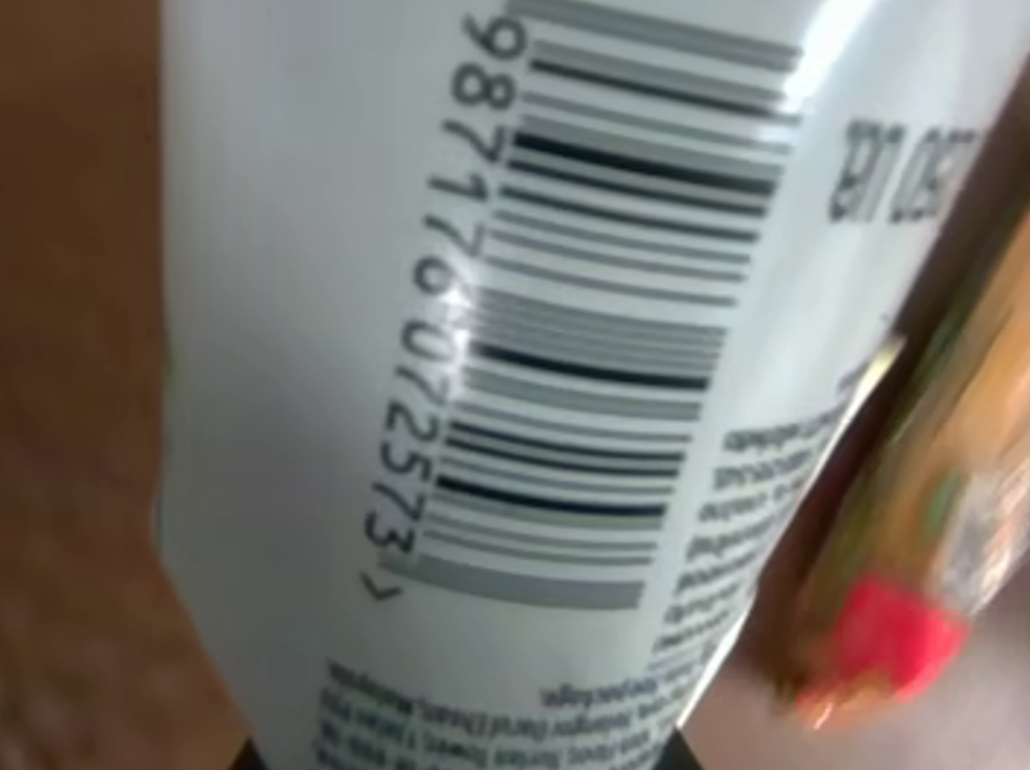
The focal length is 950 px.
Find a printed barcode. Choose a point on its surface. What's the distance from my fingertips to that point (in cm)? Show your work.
Where the fingertips would meet: at (463, 632), depth ≈ 9.5 cm
Printed barcode: at (655, 123), depth ≈ 5.4 cm
Forward = object depth - fingertip depth = 5.4 - 9.5 = -4.1 cm
Right of the fingertips ≈ 1.1 cm
Down from the fingertips ≈ -4.4 cm
Total distance = sqrt(forward^2 + right^2 + down^2) = sqrt((-4.1)^2 + 1.1^2 + (-4.4)^2) = 6.1 cm
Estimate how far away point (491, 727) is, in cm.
6.6
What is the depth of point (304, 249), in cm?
6.0
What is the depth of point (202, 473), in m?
0.070
